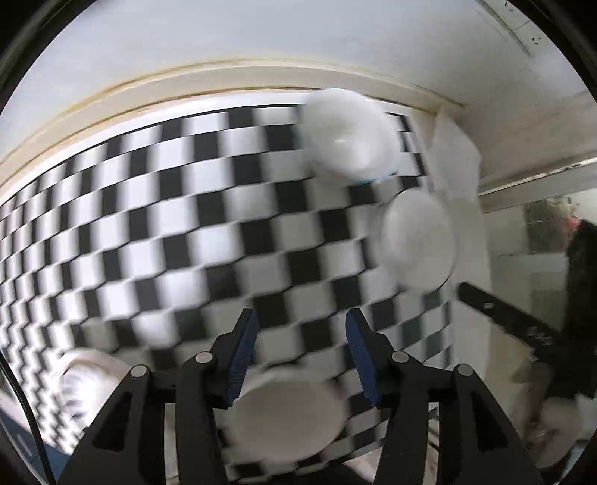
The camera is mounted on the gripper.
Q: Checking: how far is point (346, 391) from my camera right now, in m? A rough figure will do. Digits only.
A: 0.25
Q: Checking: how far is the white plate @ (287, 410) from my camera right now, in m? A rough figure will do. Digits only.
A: 0.23
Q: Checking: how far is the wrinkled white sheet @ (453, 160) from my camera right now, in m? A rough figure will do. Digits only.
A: 0.29
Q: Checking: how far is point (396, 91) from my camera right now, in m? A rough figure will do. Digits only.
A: 0.28
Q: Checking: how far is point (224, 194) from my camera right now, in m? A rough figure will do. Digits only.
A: 0.23
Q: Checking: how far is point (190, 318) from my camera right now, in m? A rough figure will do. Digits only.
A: 0.21
